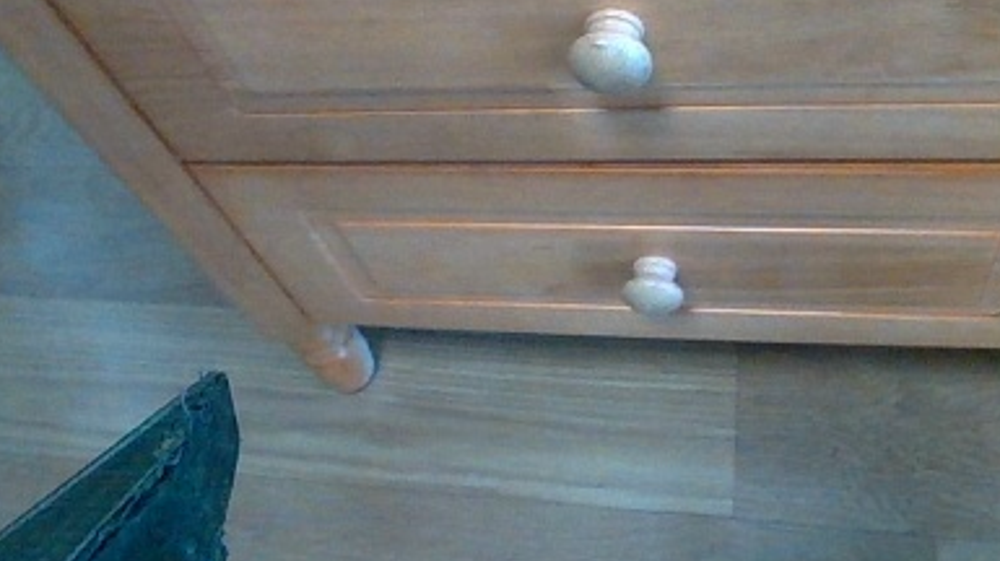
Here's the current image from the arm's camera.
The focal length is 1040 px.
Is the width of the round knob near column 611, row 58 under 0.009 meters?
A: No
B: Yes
A

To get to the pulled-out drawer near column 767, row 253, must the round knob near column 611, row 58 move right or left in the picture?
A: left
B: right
B

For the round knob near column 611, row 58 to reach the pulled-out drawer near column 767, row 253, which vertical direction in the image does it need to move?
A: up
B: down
B

